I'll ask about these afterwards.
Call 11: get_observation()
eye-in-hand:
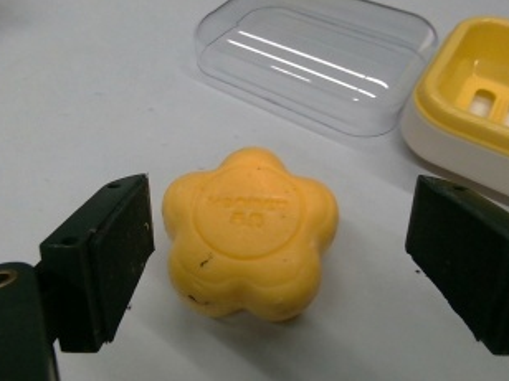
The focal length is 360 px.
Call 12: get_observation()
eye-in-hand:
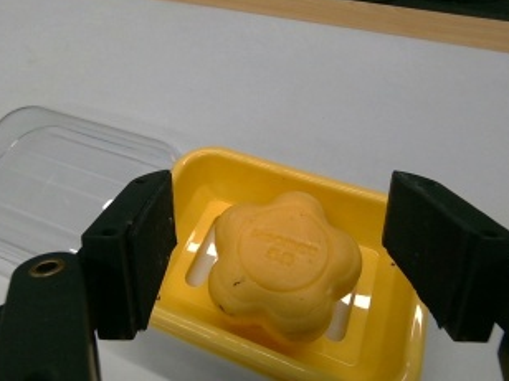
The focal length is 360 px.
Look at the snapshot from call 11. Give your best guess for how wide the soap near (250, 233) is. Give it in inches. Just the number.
2.3
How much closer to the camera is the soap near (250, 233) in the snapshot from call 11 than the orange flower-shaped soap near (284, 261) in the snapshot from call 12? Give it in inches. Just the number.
1.0
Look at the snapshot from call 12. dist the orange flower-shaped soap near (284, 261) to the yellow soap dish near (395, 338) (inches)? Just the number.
2.1
